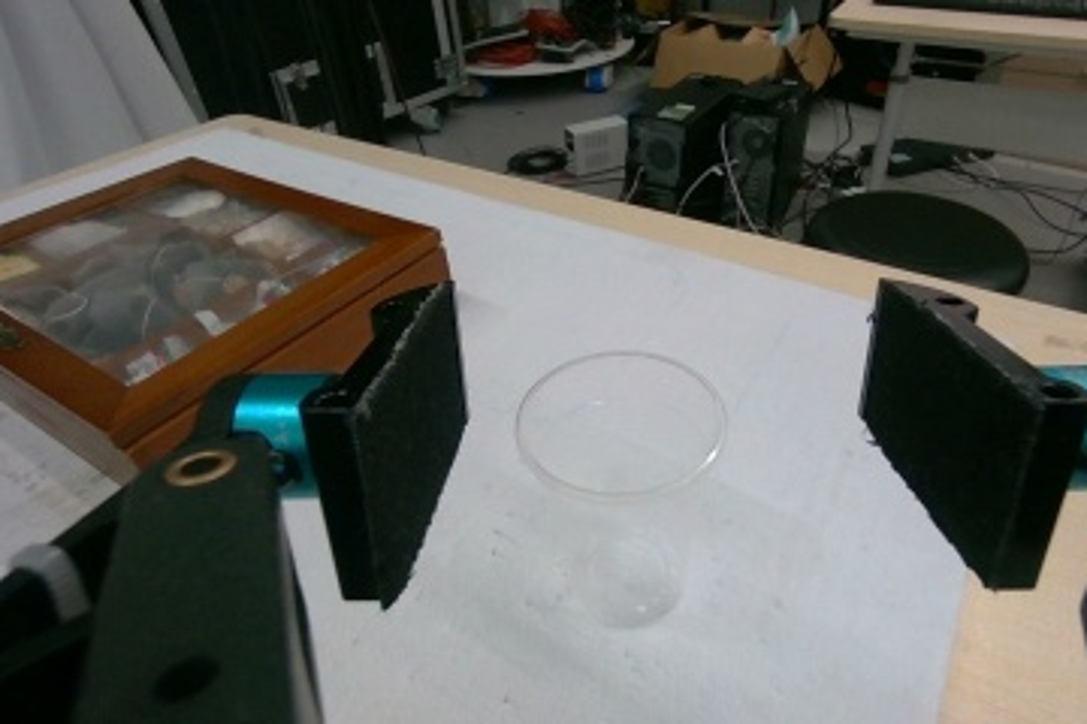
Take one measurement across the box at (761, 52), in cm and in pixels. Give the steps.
Actual span ≈ 67.8 cm
Edges: (660, 50), (835, 54)
Apparent span = √((835 - 660)² + (54 - 50)²) = 175 px
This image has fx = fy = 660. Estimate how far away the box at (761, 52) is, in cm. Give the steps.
Depth = focal length · actual span / apparent span = 660 · 67.8 / 175 = 255.7 cm
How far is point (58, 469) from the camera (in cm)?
33.3
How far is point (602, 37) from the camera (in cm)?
303.5
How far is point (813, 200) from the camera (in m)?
1.989
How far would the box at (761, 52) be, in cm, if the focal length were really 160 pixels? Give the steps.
Depth = focal length · actual span / apparent span = 160 · 67.8 / 175 = 62.0 cm
